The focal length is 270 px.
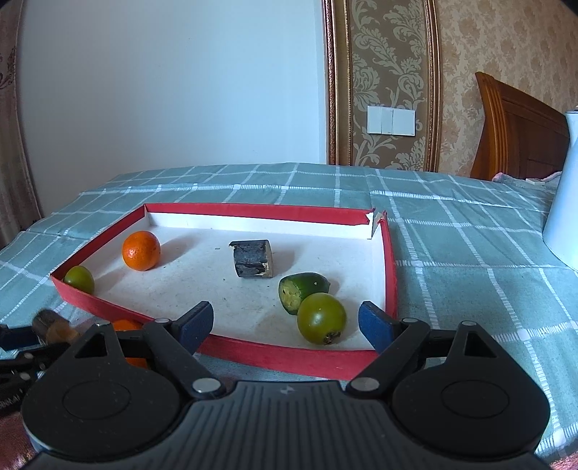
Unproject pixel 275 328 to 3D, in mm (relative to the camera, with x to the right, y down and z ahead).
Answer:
(-8, 66, 197)

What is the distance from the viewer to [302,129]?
83.4 centimetres

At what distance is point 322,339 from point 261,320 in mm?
58

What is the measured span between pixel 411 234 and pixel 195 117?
76.5cm

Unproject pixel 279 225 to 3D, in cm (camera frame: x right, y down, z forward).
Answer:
(-0.8, -1.8, 31.6)

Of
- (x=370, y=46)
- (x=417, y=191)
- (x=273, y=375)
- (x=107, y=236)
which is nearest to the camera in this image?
(x=273, y=375)

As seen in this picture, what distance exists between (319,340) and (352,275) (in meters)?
0.095

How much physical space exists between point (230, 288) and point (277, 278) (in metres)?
0.045

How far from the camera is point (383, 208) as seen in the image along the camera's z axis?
0.382 metres

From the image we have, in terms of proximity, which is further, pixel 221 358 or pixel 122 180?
pixel 122 180

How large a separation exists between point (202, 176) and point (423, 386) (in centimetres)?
59.5

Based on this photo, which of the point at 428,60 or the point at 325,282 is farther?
the point at 428,60

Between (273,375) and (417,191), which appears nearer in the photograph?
(273,375)

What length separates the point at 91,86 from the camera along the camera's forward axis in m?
0.670

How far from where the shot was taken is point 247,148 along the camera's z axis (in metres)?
0.851

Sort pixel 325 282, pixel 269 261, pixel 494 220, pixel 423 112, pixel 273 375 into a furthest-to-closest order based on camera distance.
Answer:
pixel 423 112, pixel 494 220, pixel 269 261, pixel 325 282, pixel 273 375

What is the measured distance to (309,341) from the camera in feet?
0.565

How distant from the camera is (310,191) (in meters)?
0.451

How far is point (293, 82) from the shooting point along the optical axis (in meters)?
0.758

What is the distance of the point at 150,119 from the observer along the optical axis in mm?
769

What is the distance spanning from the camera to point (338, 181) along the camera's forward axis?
49.6 centimetres

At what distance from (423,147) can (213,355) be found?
915 millimetres

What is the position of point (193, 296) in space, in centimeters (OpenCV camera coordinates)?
(-8.4, 5.0, 22.9)
